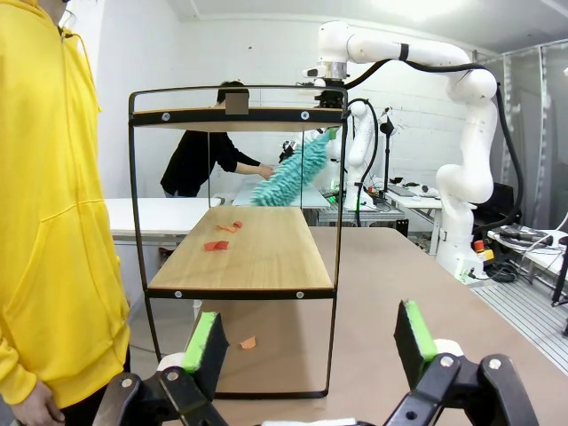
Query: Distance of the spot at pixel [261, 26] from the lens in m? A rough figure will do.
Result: 3.2 m.
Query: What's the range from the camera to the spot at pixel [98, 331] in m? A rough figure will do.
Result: 0.4 m.
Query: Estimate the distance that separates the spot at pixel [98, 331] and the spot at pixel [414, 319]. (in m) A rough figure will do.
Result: 0.5 m.
